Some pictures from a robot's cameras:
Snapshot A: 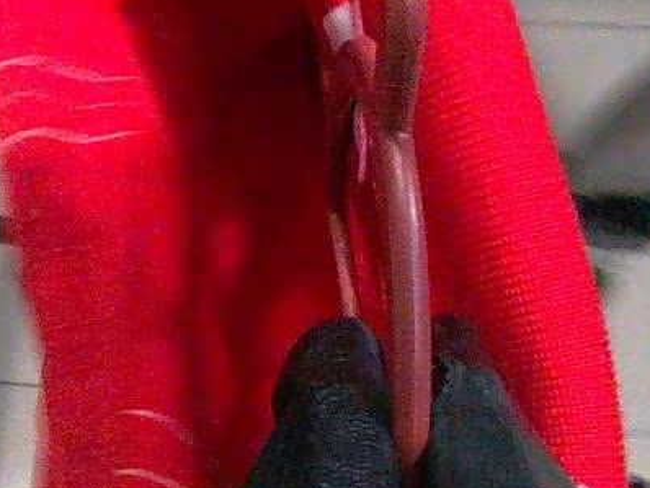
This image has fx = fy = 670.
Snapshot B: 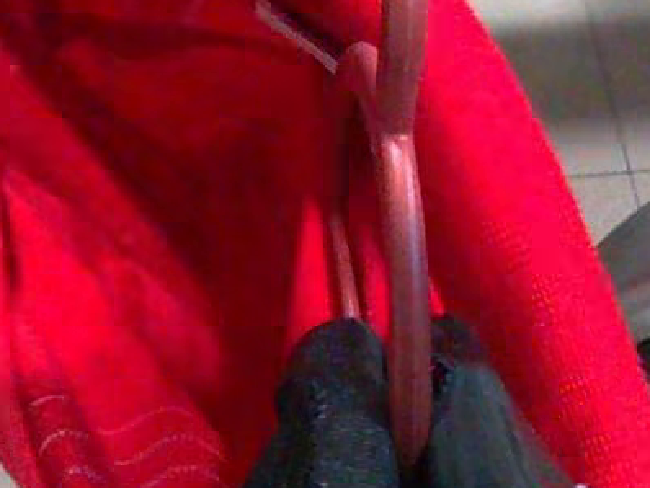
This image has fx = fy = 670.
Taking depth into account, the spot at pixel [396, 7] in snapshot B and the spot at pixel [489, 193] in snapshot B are 0.038 metres apart.
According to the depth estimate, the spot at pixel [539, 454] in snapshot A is 0.064 metres from the camera.
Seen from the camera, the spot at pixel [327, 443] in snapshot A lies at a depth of 0.062 metres.
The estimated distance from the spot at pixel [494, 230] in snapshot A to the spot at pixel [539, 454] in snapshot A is 0.041 metres.
